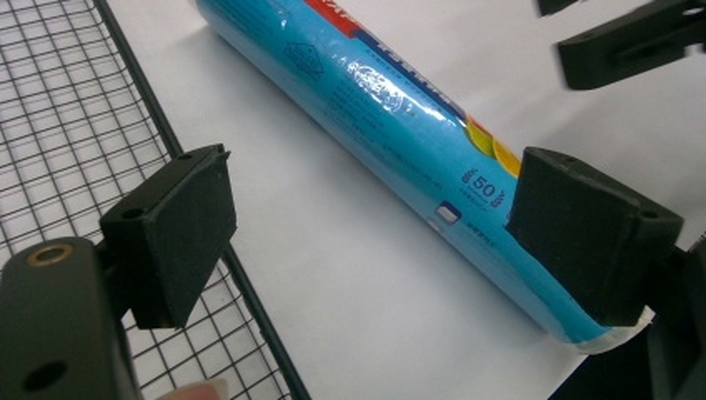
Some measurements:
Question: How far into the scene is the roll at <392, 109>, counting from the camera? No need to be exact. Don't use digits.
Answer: One hundred eighty-two millimetres.

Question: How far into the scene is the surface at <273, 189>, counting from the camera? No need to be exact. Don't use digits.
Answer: Two hundred ten millimetres.

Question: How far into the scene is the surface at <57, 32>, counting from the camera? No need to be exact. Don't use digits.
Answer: Two hundred twenty millimetres.

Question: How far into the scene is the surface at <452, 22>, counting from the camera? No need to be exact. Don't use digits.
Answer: Three hundred four millimetres.

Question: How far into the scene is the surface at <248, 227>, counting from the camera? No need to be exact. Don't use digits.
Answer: One hundred ninety-eight millimetres.

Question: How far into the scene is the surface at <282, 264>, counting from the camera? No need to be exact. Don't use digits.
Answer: One hundred ninety-four millimetres.

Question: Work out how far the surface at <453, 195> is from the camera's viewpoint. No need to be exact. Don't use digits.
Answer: One hundred eighty millimetres.

